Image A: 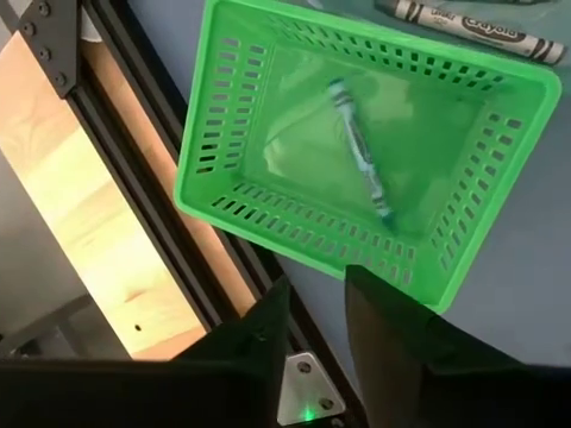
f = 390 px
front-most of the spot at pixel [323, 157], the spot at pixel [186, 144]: the spot at pixel [186, 144]
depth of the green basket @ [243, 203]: 9 inches
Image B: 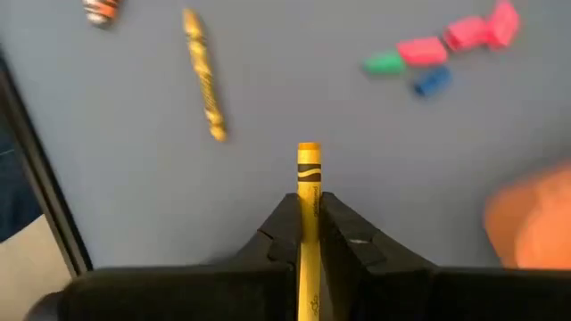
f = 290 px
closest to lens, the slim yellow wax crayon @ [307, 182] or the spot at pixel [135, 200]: the slim yellow wax crayon @ [307, 182]
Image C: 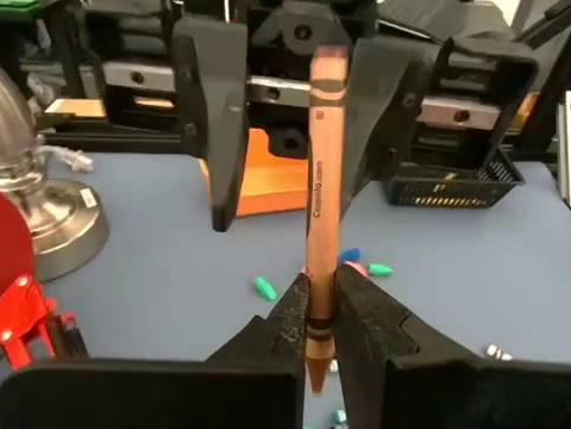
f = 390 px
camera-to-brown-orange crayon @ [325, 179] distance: 4 inches
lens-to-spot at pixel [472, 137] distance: 7 inches
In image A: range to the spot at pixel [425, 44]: 6 inches
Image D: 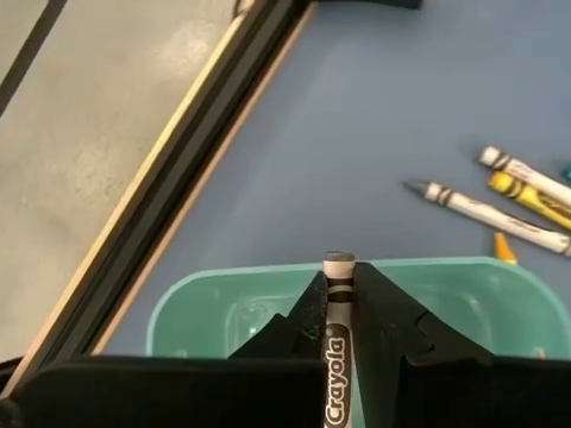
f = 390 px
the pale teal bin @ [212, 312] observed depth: 8 inches
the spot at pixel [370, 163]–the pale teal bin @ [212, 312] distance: 4 inches
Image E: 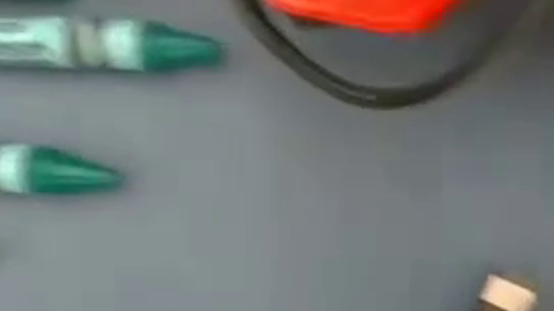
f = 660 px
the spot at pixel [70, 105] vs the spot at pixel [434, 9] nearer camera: the spot at pixel [434, 9]
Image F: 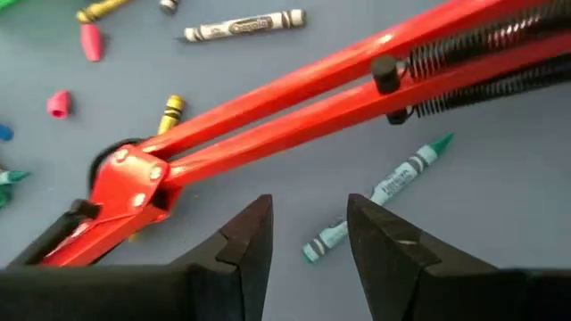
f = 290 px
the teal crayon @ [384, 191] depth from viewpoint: 6 inches
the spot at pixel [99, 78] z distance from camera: 8 inches
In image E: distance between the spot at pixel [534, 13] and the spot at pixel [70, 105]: 3 inches
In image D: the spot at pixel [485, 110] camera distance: 8 inches
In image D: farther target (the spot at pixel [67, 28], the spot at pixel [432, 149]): the spot at pixel [67, 28]
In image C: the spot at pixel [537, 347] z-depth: 13 inches
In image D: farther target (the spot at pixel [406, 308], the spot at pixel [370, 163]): the spot at pixel [370, 163]
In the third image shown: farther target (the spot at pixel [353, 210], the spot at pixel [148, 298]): the spot at pixel [353, 210]
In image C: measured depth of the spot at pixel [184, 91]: 6 inches
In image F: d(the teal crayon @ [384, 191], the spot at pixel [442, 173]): 1 inch
